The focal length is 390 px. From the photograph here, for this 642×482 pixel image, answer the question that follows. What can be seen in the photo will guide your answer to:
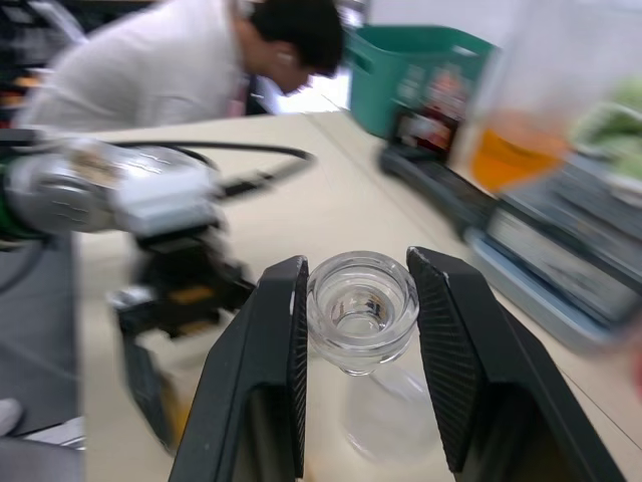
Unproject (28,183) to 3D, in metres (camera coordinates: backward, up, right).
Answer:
(-0.251, 0.034, -0.189)

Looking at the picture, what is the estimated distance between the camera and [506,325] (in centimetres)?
6.5

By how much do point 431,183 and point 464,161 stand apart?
0.159 metres

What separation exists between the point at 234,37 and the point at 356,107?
39.7 cm

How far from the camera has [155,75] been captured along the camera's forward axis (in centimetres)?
83.5

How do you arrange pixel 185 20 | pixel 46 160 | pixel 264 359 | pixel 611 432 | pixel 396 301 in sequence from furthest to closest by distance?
pixel 185 20 > pixel 611 432 > pixel 46 160 > pixel 396 301 > pixel 264 359

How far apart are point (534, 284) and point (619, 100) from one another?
0.197 metres

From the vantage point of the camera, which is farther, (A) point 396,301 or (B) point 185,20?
(B) point 185,20

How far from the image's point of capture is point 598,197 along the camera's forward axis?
391mm

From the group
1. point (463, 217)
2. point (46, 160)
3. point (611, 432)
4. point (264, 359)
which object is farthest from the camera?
point (463, 217)

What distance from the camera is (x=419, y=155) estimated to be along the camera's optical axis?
595 mm

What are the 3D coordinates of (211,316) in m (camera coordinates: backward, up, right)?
(-0.246, -0.051, -0.069)

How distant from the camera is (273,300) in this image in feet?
0.238

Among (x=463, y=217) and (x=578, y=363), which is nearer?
(x=578, y=363)

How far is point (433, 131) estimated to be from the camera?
23.88 inches

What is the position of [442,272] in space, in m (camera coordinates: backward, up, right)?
(-0.077, -0.007, 0.024)

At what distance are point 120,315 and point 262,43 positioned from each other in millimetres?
862

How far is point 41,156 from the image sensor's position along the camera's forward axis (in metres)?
0.259

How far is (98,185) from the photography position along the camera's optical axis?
25.0 cm

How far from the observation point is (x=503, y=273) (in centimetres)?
42.0

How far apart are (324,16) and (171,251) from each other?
87.9 centimetres

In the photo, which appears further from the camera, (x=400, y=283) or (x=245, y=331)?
(x=400, y=283)

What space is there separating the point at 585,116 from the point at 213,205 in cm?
37.8
